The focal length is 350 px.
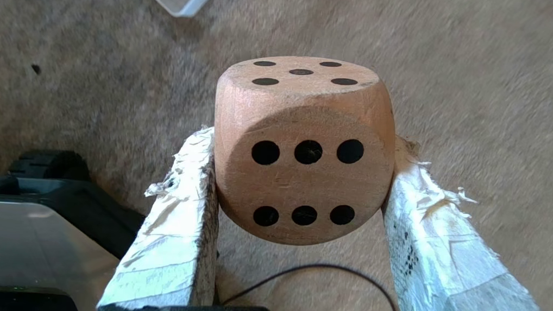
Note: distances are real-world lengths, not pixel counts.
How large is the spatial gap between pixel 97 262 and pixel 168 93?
29.3 centimetres

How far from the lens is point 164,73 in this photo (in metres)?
0.55

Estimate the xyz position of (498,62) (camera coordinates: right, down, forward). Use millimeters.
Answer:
(344, -145, 549)

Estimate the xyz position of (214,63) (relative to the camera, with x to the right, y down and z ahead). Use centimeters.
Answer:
(-9.6, -14.3, 54.4)

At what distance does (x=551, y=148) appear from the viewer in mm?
581

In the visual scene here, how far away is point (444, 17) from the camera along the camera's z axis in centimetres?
53.4

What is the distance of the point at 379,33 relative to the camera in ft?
1.76

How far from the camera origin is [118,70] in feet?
1.79

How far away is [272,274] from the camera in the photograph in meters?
0.62

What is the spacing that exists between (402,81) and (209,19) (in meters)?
0.31

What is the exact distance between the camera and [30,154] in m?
0.49

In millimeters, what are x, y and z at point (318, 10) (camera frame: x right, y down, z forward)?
(62, -219, 530)

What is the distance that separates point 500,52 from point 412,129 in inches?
6.87

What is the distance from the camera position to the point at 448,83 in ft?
1.82

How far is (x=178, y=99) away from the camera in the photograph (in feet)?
1.82

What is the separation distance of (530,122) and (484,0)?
0.21 m

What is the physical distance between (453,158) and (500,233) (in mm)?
166

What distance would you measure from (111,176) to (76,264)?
0.26 m
